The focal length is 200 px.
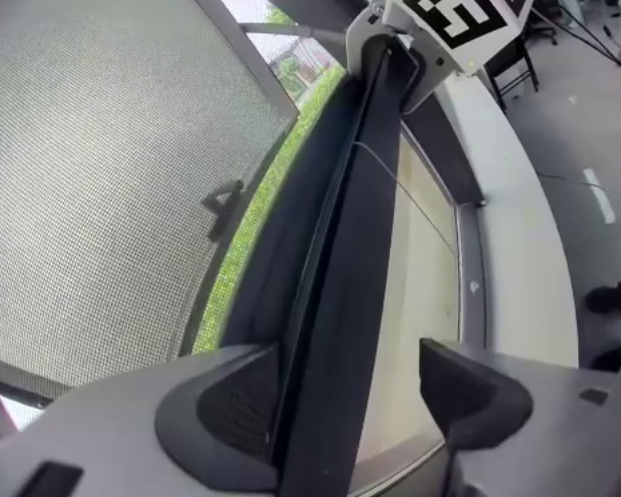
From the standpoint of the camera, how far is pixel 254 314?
9.2 cm

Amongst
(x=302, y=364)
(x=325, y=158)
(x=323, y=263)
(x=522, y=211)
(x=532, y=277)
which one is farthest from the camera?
(x=522, y=211)

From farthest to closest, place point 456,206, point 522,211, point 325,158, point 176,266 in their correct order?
1. point 456,206
2. point 522,211
3. point 176,266
4. point 325,158

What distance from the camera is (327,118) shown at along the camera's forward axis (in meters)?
0.155

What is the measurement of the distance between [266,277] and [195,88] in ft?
1.611

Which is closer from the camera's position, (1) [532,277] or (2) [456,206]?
(1) [532,277]

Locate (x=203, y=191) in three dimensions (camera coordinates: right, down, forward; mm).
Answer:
(-216, -111, 387)

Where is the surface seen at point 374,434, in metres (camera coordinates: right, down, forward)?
(0.154, 0.528, 0.426)

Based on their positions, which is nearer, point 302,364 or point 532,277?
point 302,364

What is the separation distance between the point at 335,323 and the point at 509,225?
2.780 ft

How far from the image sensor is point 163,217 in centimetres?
33.2

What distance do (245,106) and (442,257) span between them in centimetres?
78.9

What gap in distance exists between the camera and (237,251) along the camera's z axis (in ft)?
1.379

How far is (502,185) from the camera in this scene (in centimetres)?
59.6

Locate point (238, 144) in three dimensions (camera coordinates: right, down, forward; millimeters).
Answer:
(-174, -237, 440)

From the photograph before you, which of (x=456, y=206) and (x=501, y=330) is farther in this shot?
(x=456, y=206)

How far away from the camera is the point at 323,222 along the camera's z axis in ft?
0.433

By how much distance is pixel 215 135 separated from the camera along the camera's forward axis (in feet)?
1.312

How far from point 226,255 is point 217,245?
0.032m

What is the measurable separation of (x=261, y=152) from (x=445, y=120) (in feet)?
1.722

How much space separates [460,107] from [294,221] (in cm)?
159.7

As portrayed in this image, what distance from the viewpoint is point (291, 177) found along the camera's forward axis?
4.99 inches

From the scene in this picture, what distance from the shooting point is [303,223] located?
0.129m
